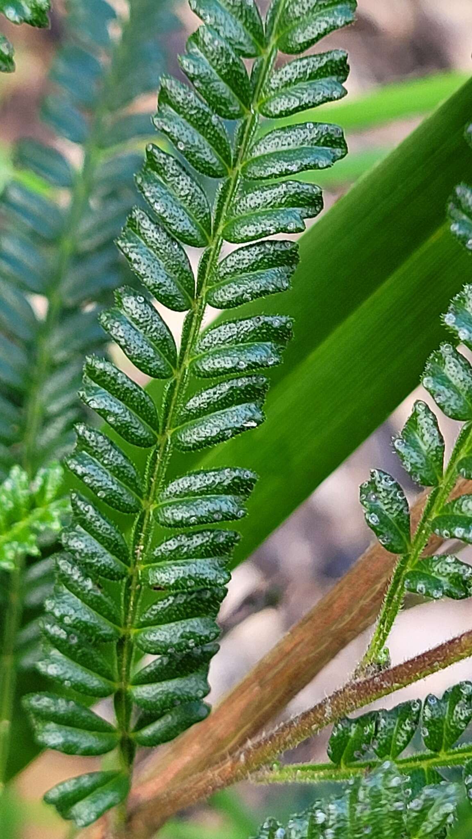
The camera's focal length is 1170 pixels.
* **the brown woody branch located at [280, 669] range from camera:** 13.7 cm
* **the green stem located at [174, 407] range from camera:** 10.7 cm
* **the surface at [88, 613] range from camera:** 11.7 cm
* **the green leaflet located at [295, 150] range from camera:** 9.8 cm
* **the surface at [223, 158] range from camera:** 10.0 cm
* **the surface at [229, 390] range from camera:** 10.4 cm
